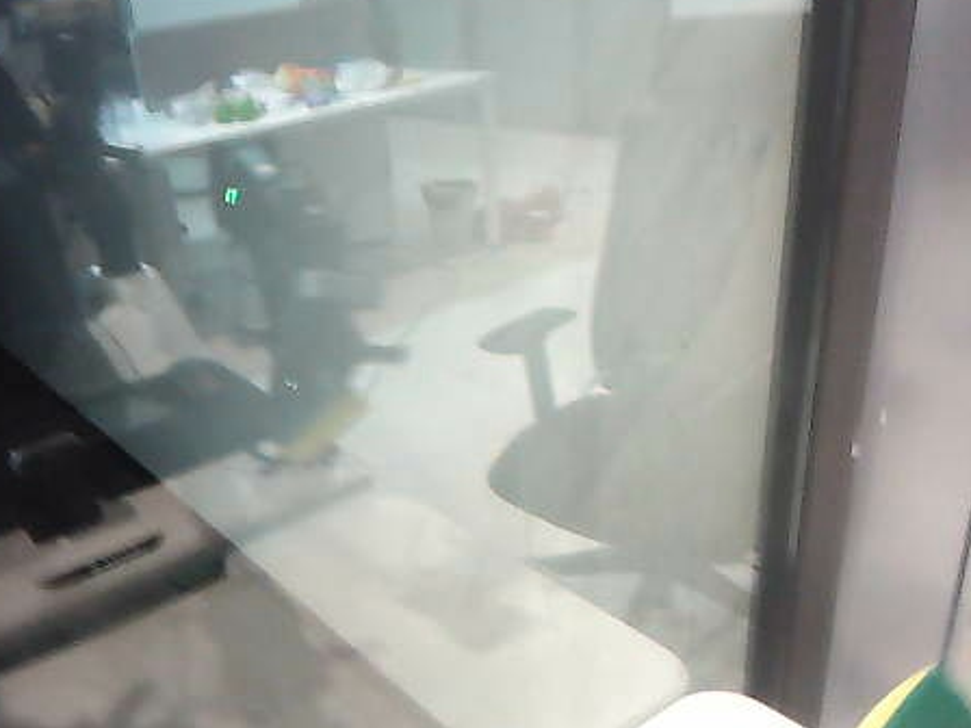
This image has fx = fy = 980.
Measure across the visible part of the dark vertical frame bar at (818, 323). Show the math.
True size ≈ 7.4 cm
Edges: (780, 318), (872, 330)
Size in the image = √((872 − 780)² + (330 − 318)²) = 93 px
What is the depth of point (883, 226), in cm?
71.8
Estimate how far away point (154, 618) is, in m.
1.040
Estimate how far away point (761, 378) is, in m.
0.872
